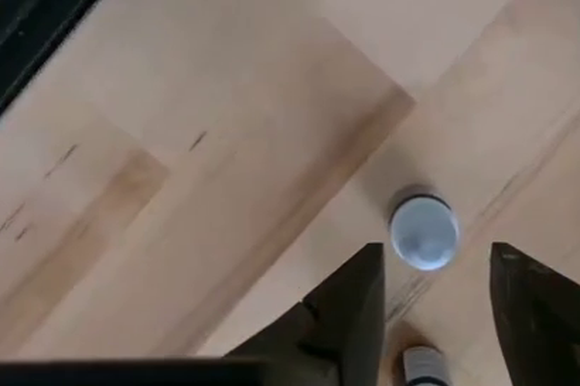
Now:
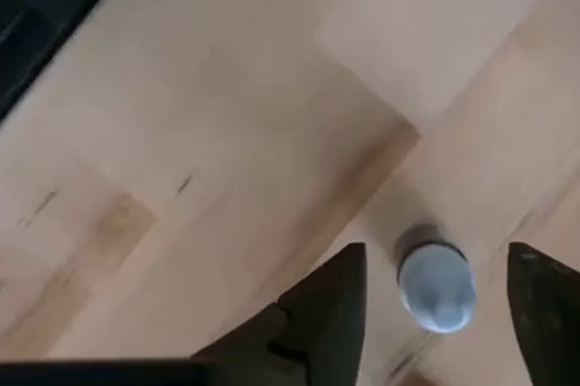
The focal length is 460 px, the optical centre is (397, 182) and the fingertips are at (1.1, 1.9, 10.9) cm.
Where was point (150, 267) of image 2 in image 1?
[163, 219]
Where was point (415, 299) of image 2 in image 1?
[404, 243]
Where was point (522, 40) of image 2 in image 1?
[511, 19]
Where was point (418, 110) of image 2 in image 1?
[413, 81]
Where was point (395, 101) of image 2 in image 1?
[392, 71]
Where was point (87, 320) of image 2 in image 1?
[103, 266]
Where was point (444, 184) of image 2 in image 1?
[436, 148]
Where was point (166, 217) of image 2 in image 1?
[178, 172]
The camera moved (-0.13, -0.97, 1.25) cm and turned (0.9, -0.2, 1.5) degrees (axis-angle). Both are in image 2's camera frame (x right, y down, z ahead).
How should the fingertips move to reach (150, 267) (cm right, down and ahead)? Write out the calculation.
Same point in image 1: (163, 219)
Lens distortion: small
Corrected for the turn = (163, 219) rotated by (-0.9, 0.2, -1.5) degrees = (166, 232)
Shift in y = 232 - 267 = -35 px
Pixels from centre = 232 - 182 = 50 px
Depth = (focal length * move down - pixels from centre * move ahead) / shift = (460 * (-0.97) - 50 * 1.25) / (-35) = (-446.2 - 62.5) / (-35) = -508.7 / (-35) = 14.5 cm
Right of the camera = (x - centre x) * depth / focal length = (150 - 397) * 14.5 / 460 = -7.8 cm
Down from the camera = (y - centre y) * depth / focal length = (267 - 182) * 14.5 / 460 = 2.7 cm
Offset = (right, down, depth) - fingertips = (-7.8, 2.7, 14.5) - (1.1, 1.9, 10.9) = (-8.9, 0.8, 3.6) cm
Would the fingertips close on that exact spot? no
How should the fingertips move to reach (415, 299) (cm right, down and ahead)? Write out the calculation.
Same point in image 1: (404, 243)
Lens distortion: small
Corrected for the turn = (404, 243) rotated by (-0.9, 0.2, -1.5) degrees = (407, 250)
Shift in y = 250 - 299 = -49 px
Pixels from centre = 250 - 182 = 68 px
Depth = (focal length * move down - pixels from centre * move ahead) / shift = (460 * (-0.97) - 68 * 1.25) / (-49) = (-446.2 - 85) / (-49) = -531.2 / (-49) = 10.8 cm
Right of the camera = (x - centre x) * depth / focal length = (415 - 397) * 10.8 / 460 = 0.4 cm
Down from the camera = (y - centre y) * depth / focal length = (299 - 182) * 10.8 / 460 = 2.7 cm
Offset = (right, down, depth) - fingertips = (0.4, 2.7, 10.8) - (1.1, 1.9, 10.9) = (-0.7, 0.8, -0.1) cm
Would the fingertips close on that exact spot? yes
